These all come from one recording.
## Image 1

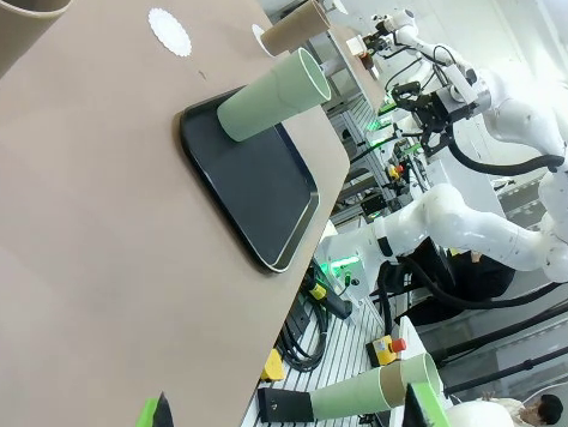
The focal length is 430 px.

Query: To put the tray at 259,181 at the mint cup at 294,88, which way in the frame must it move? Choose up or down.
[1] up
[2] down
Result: 1
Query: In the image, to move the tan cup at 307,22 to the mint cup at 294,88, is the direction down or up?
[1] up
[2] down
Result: 2
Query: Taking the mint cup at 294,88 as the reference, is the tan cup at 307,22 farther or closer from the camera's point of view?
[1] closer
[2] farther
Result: 2
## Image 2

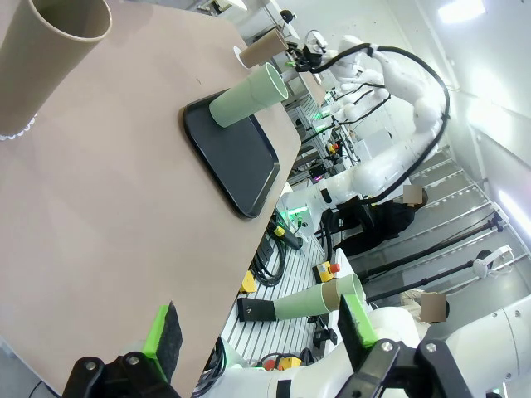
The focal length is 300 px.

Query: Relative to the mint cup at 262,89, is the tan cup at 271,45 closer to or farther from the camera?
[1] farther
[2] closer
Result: 1
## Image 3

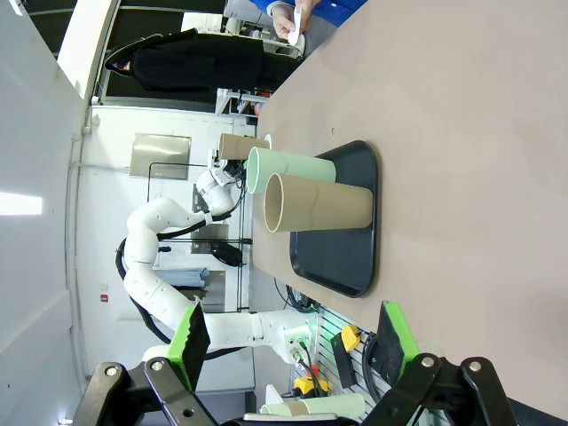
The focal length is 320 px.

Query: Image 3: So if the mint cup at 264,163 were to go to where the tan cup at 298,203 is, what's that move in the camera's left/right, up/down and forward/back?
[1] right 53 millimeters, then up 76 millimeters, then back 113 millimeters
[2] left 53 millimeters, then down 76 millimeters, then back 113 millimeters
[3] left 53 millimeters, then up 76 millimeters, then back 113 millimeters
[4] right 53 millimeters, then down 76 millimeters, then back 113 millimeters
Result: 4
